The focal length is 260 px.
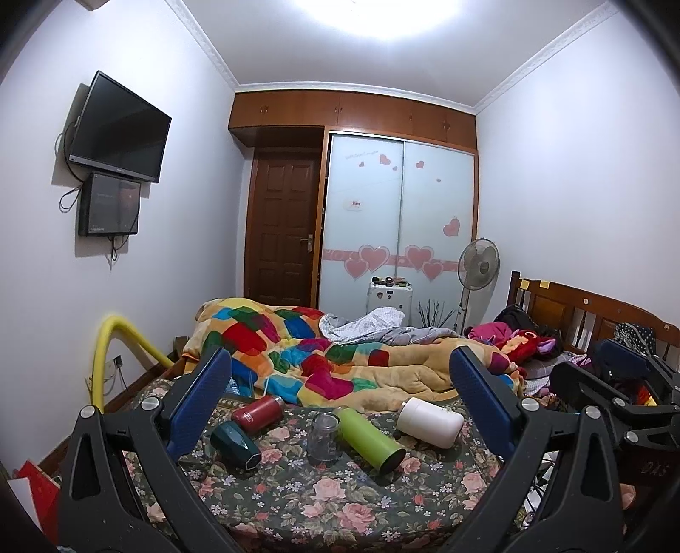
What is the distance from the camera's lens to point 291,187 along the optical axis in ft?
9.687

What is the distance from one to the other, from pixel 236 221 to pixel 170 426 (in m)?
3.170

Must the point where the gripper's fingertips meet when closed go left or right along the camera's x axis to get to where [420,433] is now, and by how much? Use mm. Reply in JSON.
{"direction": "right", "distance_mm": 167}

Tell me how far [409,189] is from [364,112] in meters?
0.906

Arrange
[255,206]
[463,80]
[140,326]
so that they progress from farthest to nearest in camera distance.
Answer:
[255,206], [463,80], [140,326]

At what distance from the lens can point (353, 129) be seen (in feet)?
7.383

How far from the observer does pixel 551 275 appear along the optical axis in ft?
4.200

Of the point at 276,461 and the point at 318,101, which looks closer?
the point at 276,461

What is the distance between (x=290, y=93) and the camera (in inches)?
86.06

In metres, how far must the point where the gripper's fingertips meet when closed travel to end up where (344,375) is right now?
0.856

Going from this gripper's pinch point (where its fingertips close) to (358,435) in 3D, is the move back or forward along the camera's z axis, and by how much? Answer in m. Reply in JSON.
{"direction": "forward", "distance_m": 0.311}

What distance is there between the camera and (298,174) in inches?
115.40

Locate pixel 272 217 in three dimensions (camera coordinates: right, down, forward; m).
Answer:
(-0.813, -0.676, 2.998)

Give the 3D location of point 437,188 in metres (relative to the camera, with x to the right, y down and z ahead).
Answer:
(0.946, -0.842, 2.355)

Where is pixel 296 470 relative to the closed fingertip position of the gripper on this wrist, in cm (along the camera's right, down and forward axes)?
(-8.4, 33.5, 25.6)

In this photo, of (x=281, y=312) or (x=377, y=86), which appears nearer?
(x=281, y=312)

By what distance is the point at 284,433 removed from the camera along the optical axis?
1.607 feet

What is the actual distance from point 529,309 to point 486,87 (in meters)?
2.013

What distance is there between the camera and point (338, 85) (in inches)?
84.34

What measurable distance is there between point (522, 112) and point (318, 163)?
2286 mm

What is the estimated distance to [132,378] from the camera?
3.701ft

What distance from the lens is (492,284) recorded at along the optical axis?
2.053 metres

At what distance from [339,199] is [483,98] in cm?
187.1

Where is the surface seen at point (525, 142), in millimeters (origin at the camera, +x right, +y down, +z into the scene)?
(1432, -1020, 1458)

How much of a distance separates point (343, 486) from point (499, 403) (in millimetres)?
445

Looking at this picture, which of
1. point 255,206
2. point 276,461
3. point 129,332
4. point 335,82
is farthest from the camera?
point 255,206

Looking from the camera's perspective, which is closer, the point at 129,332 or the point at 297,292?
the point at 129,332
